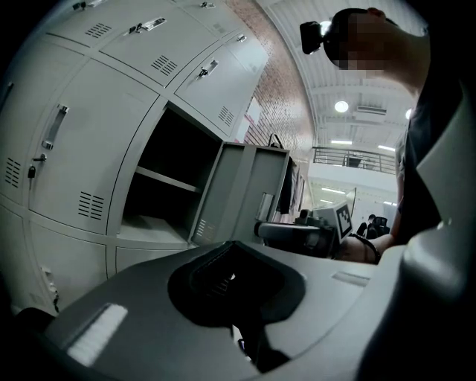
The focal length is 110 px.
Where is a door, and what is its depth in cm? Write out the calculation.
Location: (242, 186)
Opposite edges: (205, 186), (275, 208)
Size in pixels = √((275 - 205)² + (208 - 186)²) = 73 px
Actual size ≈ 26.3 cm
Depth = focal length · actual size / size in pixels = 110 · 26.3 / 73 = 39.6 cm
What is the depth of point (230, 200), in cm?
38.5
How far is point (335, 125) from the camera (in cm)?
324.6
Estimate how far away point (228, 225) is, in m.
0.37
